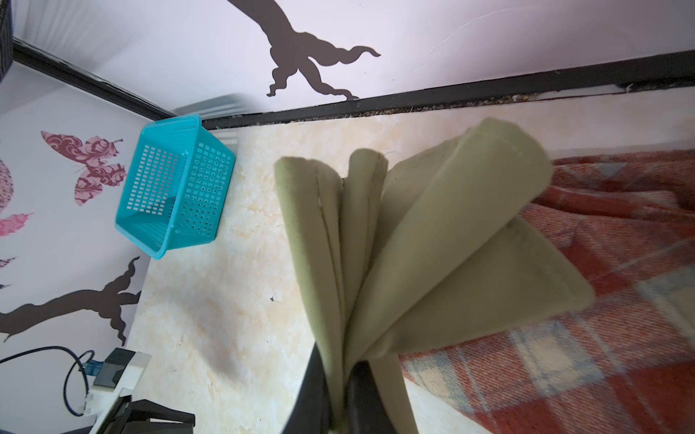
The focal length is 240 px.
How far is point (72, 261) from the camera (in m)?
0.64
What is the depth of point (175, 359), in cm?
52.9
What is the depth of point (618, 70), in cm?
22.6
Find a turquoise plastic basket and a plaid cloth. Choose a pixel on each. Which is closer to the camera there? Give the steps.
Turquoise plastic basket: pixel (186, 192), depth ≈ 44.7 cm
Plaid cloth: pixel (594, 369), depth ≈ 17.0 cm
Depths: 17.0 < 44.7
Closer to the camera: plaid cloth
